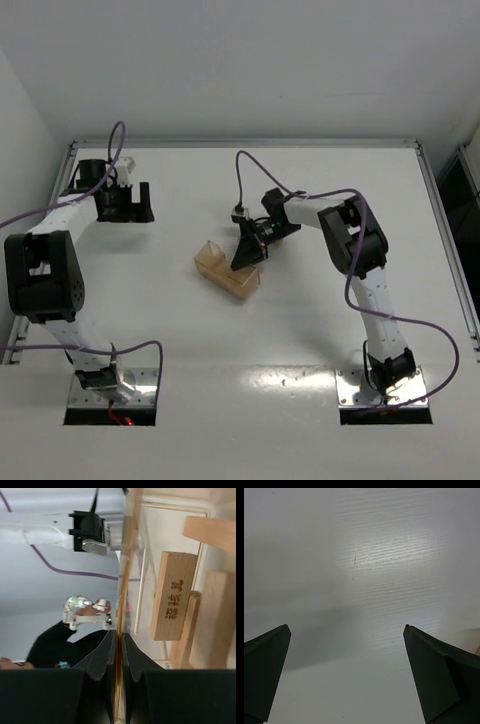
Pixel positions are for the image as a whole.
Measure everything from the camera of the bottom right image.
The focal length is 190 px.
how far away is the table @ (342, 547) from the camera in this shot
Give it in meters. 0.20
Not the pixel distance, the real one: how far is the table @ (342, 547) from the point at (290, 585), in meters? 0.07
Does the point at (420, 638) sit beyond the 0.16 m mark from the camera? no
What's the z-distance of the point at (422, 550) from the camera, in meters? 0.23
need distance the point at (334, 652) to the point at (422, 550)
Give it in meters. 0.16
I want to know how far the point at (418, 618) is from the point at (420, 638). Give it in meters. 0.13
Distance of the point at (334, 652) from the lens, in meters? 0.23
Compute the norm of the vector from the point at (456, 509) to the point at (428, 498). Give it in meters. 0.04
